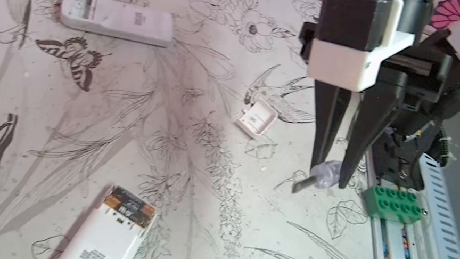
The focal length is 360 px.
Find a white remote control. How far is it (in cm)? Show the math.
Location: (91, 13)
Edges: (60, 6), (172, 29)
Span in the image = sqrt((172 - 60)^2 + (29 - 6)^2) = 114 px
Real span ≈ 14.7 cm
Depth = focal length * real span / span in the image = 360 * 14.7 / 114 = 46.4 cm
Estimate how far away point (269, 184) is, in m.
0.428
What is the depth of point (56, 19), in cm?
47.0
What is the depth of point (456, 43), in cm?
42.9
